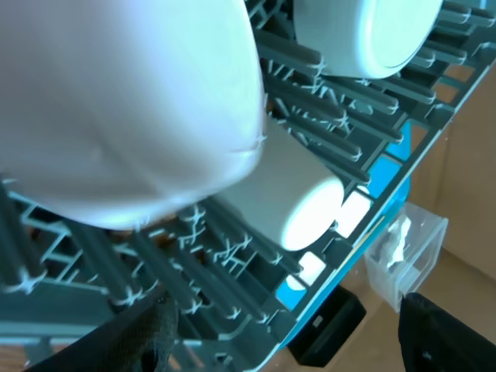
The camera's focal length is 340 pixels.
### How far should the end effector advance along its axis to be level with the dishwasher rack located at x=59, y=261? Answer in cm. No need to be exact. Write numbers in words.
eleven centimetres

### how far sideways is the dishwasher rack from the tool tip
Answer in cm. No need to be exact. Write numbers in words.
left fifteen centimetres

